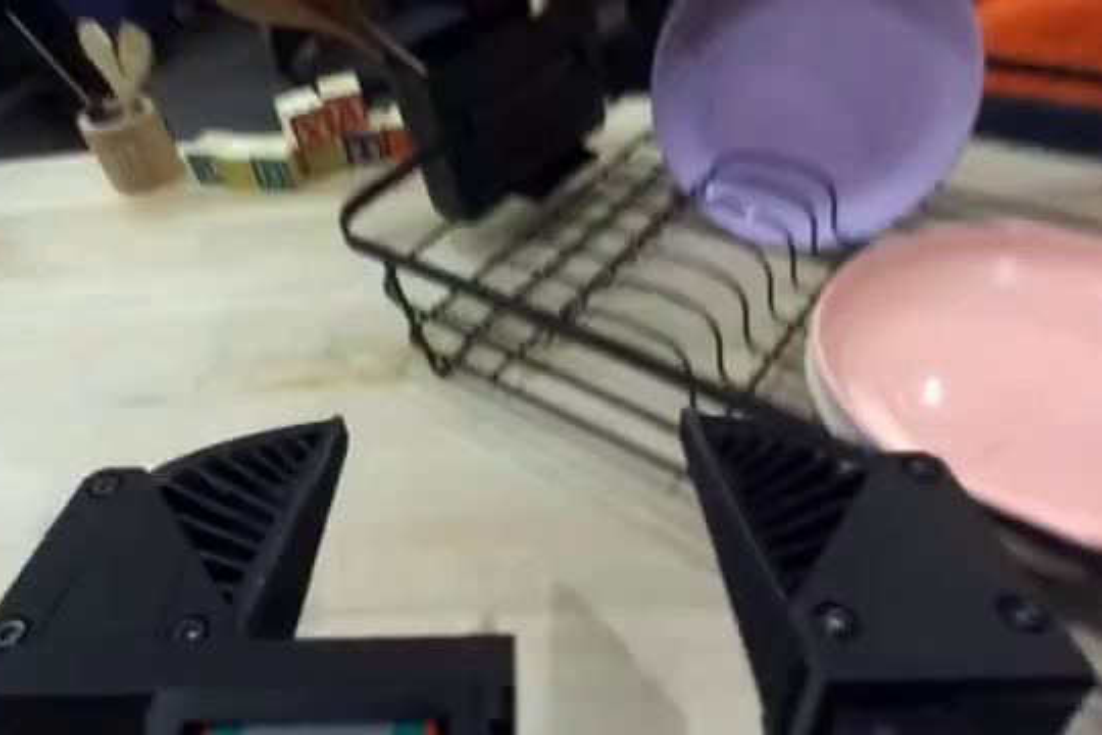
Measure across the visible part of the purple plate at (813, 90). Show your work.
Actual size ≈ 17.1 cm
Opposite edges: (656, 124), (972, 124)
Size in pixels = 972 - 656 = 316 px
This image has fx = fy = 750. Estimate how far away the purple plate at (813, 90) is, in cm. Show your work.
Distance from the camera = focal length * actual size / size in pixels = 750 * 17.1 / 316 = 40.6 cm
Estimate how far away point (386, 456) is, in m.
0.377
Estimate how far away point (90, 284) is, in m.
0.521
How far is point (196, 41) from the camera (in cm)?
375.0
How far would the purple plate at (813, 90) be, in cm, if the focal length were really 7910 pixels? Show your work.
Distance from the camera = focal length * actual size / size in pixels = 7910 * 17.1 / 316 = 428.0 cm
